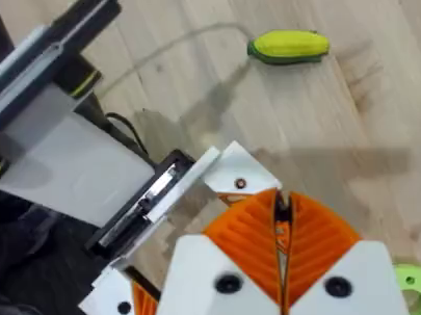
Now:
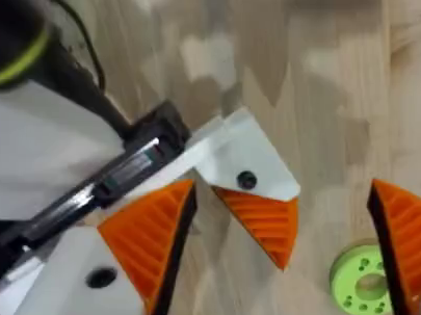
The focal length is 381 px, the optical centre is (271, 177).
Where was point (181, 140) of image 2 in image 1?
[192, 166]
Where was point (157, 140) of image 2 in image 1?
[174, 165]
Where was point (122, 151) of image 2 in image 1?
[153, 173]
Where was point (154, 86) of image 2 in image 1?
hidden
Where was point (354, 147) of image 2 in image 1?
[352, 180]
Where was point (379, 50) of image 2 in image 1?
[345, 102]
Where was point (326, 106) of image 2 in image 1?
[318, 153]
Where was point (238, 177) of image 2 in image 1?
[234, 185]
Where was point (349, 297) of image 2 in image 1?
out of view
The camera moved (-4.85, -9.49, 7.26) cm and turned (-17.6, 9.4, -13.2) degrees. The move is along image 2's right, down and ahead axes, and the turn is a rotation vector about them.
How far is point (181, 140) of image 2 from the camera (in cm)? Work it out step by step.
In image 1: (192, 166)
Lens distortion: small
With the camera's turn undone = (192, 166) rotated by (17.6, -9.4, 13.2) degrees = (136, 13)
Disparity in y = 13 - 140 = -127 px
Pixels from centre = 13 - 177 = -164 px
Depth = (focal length * move down - pixels from centre * move ahead) / disparity = (381 * (-9.49) - (-164) * 7.26) / (-127) = (-3615.69 - (-1190.64)) / (-127) = -2425.05 / (-127) = 19.1 cm
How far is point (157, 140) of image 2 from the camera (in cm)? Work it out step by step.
In image 1: (174, 165)
Lens distortion: small
With the camera's turn undone = (174, 165) rotated by (17.6, -9.4, 13.2) degrees = (115, 6)
Disparity in y = 6 - 140 = -134 px
Pixels from centre = 6 - 177 = -171 px
Depth = (focal length * move down - pixels from centre * move ahead) / disparity = (381 * (-9.49) - (-171) * 7.26) / (-134) = (-3615.69 - (-1241.46)) / (-134) = -2374.23 / (-134) = 17.7 cm
